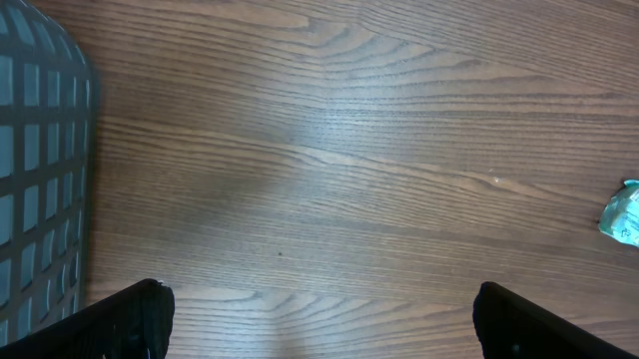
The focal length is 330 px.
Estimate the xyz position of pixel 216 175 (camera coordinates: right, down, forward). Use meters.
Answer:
(-0.103, -0.006, 0.321)

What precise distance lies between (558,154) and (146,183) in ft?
1.489

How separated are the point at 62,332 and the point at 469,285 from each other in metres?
0.414

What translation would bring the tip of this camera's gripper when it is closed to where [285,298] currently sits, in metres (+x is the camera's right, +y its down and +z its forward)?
(-0.038, 0.096, 0.262)

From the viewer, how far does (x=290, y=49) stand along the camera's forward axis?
1.016 ft

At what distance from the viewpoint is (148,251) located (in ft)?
1.064

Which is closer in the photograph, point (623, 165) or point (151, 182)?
point (151, 182)

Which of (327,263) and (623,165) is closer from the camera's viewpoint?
(327,263)

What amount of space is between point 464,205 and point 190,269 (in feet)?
1.012

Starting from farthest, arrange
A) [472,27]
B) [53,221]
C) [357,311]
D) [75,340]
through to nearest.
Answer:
[357,311], [472,27], [53,221], [75,340]

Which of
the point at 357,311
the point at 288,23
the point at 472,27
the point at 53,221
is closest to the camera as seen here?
the point at 53,221

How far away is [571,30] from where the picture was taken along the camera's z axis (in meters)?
0.351

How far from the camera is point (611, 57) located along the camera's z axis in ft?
1.197

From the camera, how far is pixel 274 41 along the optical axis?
0.306 metres

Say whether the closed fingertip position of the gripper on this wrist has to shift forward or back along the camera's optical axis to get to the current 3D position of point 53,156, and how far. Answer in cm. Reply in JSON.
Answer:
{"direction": "forward", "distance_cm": 11.8}

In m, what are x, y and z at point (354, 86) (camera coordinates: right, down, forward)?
(0.034, -0.095, 0.326)

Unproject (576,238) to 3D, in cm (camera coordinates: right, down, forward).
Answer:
(32.2, 7.3, 40.4)

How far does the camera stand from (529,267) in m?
0.401

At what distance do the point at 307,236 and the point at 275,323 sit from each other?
107 mm

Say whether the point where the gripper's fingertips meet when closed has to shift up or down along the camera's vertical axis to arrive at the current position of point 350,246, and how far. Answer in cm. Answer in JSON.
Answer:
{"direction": "down", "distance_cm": 3.9}

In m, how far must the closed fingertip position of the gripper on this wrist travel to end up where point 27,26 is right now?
0.218

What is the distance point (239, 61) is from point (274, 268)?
0.700 ft

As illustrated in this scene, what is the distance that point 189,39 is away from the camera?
29.4cm

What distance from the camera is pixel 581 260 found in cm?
41.2

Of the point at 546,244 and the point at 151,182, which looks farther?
the point at 546,244

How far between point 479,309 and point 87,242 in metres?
0.349

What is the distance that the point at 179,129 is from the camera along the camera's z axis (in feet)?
1.008
